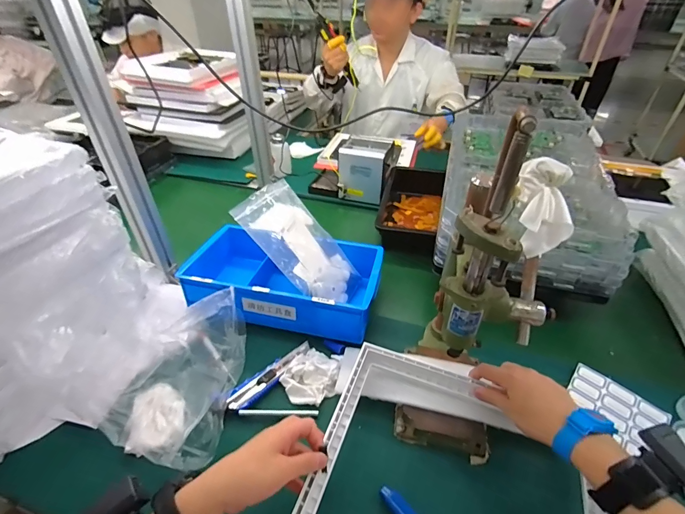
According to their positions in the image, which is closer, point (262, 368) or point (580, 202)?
point (262, 368)

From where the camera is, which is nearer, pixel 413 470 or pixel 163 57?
pixel 413 470

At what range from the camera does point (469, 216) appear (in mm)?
374

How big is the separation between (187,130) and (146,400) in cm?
82.3

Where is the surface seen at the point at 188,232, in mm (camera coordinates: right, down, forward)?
(-449, -70, 1054)

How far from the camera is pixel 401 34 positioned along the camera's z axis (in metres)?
1.256

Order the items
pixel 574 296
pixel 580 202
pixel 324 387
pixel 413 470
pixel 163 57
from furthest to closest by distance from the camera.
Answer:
pixel 163 57 > pixel 580 202 > pixel 574 296 > pixel 324 387 > pixel 413 470

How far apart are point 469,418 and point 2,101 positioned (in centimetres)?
244.1

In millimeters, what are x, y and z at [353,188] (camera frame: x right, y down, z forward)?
(29, -184, 967)

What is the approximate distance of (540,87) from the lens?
1.385m

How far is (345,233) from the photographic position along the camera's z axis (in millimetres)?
1043

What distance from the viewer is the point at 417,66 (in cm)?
129.3

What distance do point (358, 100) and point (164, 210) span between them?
83.5cm

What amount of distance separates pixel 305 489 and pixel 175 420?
0.766 ft

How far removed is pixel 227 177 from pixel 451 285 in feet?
2.982

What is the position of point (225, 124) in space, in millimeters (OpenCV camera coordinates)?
(-361, -409, 1114)

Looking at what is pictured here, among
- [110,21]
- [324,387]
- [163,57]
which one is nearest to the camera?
[324,387]

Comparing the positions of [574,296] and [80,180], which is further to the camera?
[574,296]

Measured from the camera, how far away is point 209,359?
1.982 feet

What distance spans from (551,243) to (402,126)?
1090 millimetres

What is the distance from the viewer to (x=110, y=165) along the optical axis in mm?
601

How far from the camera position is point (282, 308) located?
2.056 feet

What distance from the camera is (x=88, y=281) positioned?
57.0 centimetres
